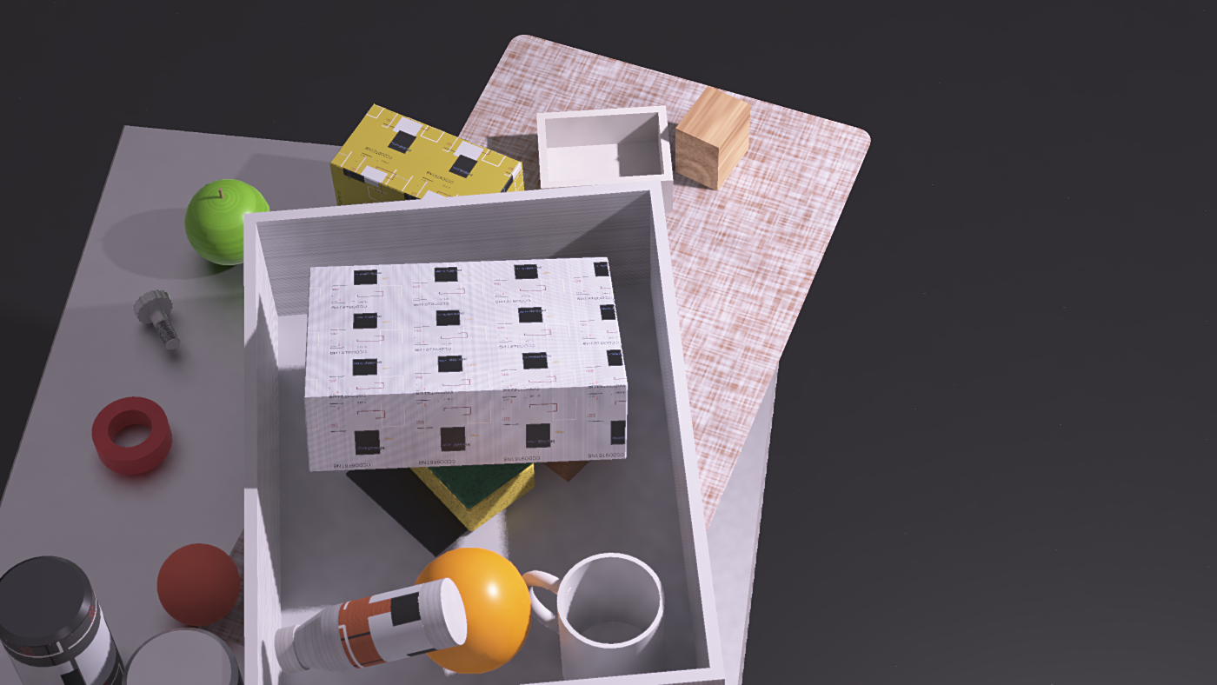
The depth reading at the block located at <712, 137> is 6 feet.
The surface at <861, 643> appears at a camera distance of 8 feet.
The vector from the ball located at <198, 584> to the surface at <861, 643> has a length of 3 feet.
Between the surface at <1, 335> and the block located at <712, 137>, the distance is 4 feet.
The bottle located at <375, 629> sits 5 feet from the camera.
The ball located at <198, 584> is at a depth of 5 feet.
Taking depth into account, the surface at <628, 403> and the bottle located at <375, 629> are 1 foot apart.
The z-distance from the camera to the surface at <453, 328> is 5 feet.
